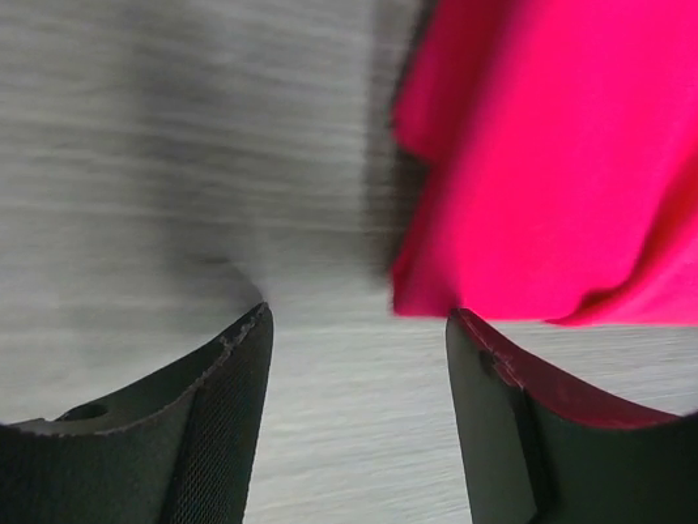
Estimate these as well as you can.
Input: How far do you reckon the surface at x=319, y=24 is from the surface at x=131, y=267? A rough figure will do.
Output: Somewhere around 0.08 m.
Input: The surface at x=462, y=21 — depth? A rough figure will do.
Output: Depth: 0.12 m.
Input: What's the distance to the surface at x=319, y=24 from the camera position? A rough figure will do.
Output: About 0.12 m.
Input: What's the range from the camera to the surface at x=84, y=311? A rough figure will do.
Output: Maybe 0.13 m.
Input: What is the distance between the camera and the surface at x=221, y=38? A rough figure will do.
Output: Roughly 0.12 m from the viewpoint.
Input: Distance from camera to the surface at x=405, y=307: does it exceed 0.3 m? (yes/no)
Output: No
